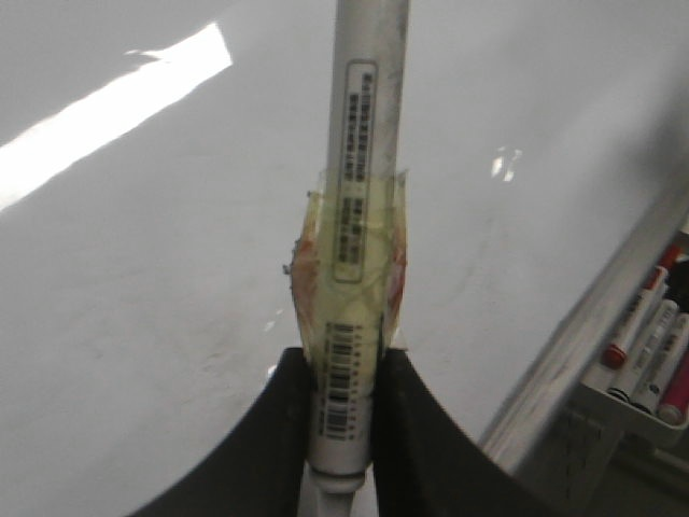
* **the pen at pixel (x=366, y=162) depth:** 9.1 centimetres
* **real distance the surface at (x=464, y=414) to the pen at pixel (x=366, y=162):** 14.1 centimetres
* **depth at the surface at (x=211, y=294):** 17.9 centimetres
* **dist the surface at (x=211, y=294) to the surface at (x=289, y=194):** 4.9 centimetres
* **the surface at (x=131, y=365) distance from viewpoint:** 16.3 centimetres
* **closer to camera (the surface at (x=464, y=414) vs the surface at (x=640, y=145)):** the surface at (x=464, y=414)
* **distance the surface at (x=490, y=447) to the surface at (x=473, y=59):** 18.0 centimetres
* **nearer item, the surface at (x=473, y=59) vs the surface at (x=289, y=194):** the surface at (x=289, y=194)
